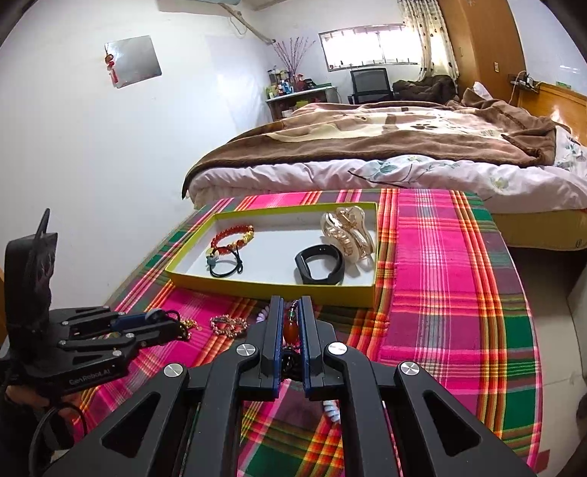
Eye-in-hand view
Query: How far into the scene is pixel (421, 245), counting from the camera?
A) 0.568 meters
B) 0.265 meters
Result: B) 0.265 meters
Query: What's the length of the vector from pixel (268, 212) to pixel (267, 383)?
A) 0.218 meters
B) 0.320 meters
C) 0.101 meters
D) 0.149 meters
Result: B) 0.320 meters
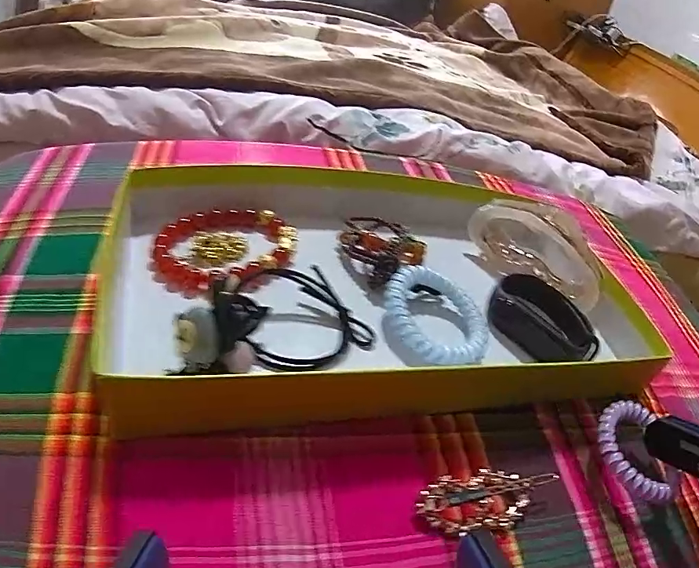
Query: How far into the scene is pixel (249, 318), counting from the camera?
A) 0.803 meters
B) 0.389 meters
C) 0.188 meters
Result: C) 0.188 meters
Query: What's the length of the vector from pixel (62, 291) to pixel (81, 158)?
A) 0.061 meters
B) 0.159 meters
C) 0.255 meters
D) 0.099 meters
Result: B) 0.159 meters
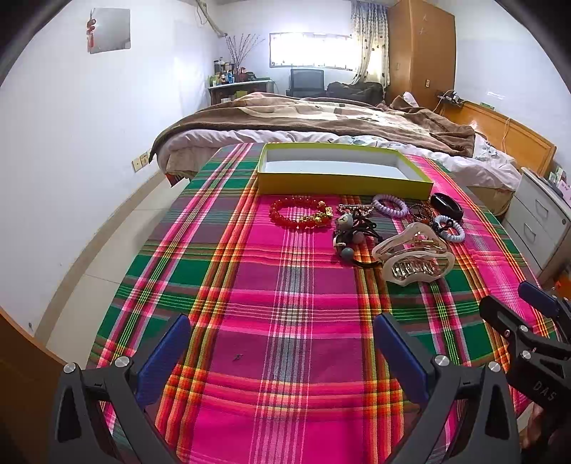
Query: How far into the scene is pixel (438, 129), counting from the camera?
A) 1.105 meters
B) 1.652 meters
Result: A) 1.105 meters
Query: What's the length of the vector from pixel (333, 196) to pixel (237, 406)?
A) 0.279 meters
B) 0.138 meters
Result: A) 0.279 meters
